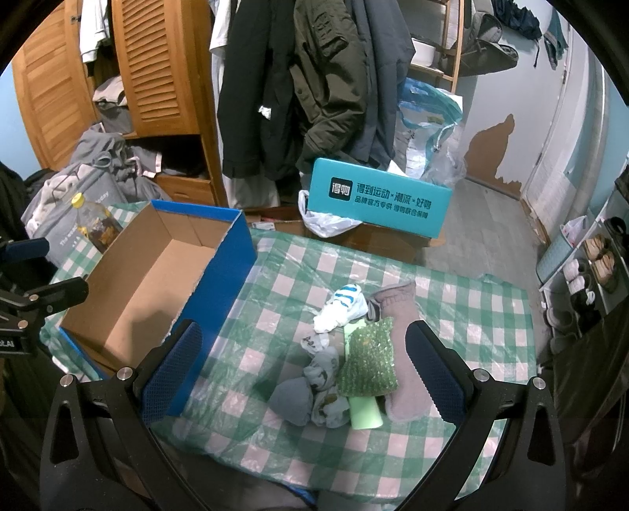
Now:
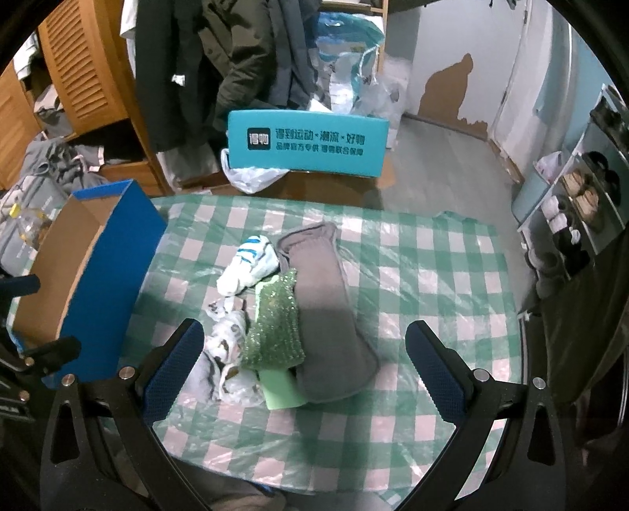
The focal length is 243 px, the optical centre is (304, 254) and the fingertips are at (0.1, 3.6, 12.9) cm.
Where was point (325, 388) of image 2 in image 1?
[404, 413]
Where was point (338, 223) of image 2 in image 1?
[413, 280]
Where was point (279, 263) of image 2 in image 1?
[368, 310]
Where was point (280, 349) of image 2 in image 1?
[377, 380]
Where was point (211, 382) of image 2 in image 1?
[308, 406]
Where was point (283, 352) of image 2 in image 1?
[379, 382]
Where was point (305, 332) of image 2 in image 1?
[398, 367]
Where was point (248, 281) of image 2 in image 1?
[343, 322]
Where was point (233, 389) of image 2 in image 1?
[329, 412]
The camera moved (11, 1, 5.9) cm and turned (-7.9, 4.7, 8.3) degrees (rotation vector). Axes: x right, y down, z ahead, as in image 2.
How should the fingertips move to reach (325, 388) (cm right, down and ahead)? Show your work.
Same point in image 1: (404, 413)
Lens distortion: too large to triangulate
Estimated depth ≈ 21.2 cm
Right of the camera ≈ 2.0 cm
Down from the camera ≈ 13.3 cm
From the fingertips = (right, down, depth) - fingertips = (2.0, 13.3, 21.2) - (0.1, 3.6, 12.9) = (1.9, 9.7, 8.3) cm
Is that point where the fingertips would close? no
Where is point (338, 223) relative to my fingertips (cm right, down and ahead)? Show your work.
Same point in image 1: (413, 280)
Lens distortion: too large to triangulate
Estimated depth ≈ 36.6 cm
Right of the camera = (x - centre x) · depth / focal length = (338 - 304) · 36.6 / 243 = 5.1 cm
Down from the camera = (y - centre y) · depth / focal length = (223 - 254) · 36.6 / 243 = -4.7 cm
From the fingertips = (right, down, depth) - fingertips = (5.1, -4.7, 36.6) - (0.1, 3.6, 12.9) = (5.0, -8.3, 23.7) cm
Is that point where the fingertips would close? no
